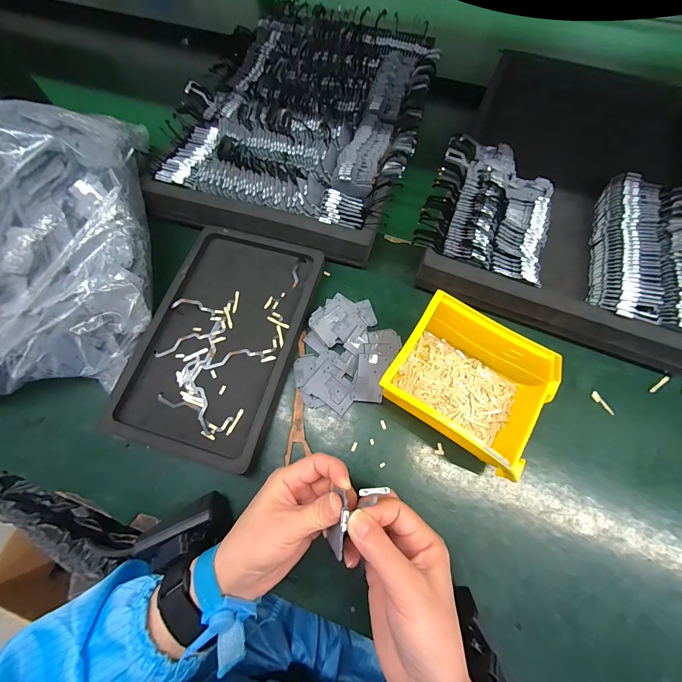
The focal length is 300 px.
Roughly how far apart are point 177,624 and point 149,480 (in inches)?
4.78

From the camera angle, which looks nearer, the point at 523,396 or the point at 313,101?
the point at 523,396

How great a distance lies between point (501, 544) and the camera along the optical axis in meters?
0.274

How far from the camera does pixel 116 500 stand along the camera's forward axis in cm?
28.8

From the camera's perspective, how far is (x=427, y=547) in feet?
0.708

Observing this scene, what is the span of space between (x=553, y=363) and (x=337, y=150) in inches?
13.61

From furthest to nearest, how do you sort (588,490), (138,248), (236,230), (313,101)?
(313,101), (236,230), (138,248), (588,490)

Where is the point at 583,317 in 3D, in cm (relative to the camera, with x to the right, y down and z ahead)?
(23.6, -2.3, 29.7)

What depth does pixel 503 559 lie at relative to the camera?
270mm

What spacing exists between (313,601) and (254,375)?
0.670 ft

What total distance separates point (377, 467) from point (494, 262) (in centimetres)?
23.5

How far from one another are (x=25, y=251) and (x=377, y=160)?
1.285 feet

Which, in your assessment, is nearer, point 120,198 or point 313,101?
point 120,198

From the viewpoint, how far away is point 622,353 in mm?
313

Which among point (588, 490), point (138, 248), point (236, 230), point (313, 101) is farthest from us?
point (313, 101)

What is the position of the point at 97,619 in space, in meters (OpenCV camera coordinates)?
(-0.183, 0.208, 0.228)

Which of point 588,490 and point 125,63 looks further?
point 125,63

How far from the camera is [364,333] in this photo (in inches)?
12.72

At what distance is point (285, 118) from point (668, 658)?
651mm

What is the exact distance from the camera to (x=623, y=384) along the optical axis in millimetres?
317

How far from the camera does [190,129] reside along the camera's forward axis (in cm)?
39.9

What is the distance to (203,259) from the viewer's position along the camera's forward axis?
35.9cm

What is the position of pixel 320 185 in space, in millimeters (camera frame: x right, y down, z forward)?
(-26, -192, 372)
